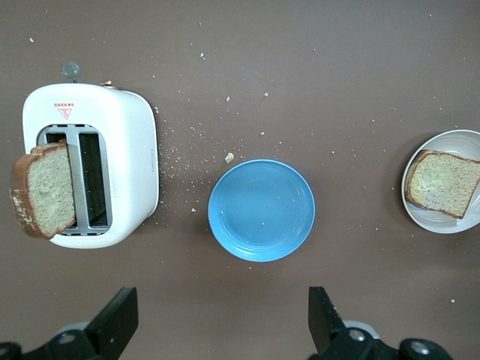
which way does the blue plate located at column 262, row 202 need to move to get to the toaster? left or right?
Left
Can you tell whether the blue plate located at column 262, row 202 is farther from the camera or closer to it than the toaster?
Farther
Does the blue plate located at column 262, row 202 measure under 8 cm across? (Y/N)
N
